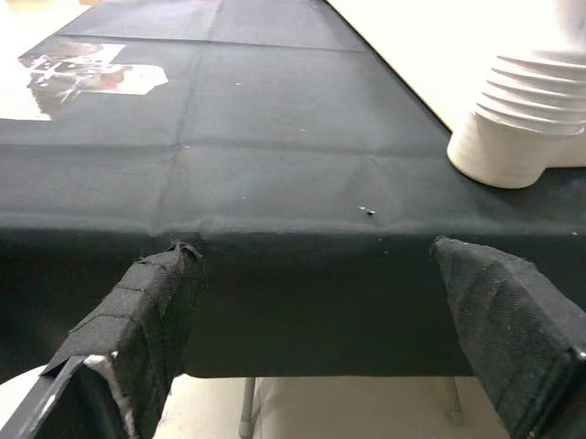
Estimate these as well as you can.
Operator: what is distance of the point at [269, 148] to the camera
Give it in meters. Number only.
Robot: 0.252
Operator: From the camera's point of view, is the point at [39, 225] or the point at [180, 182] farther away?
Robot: point at [180, 182]
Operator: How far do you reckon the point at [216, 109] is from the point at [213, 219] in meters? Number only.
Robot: 0.127
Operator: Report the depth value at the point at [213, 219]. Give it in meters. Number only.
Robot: 0.198
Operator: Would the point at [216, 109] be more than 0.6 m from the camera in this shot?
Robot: no
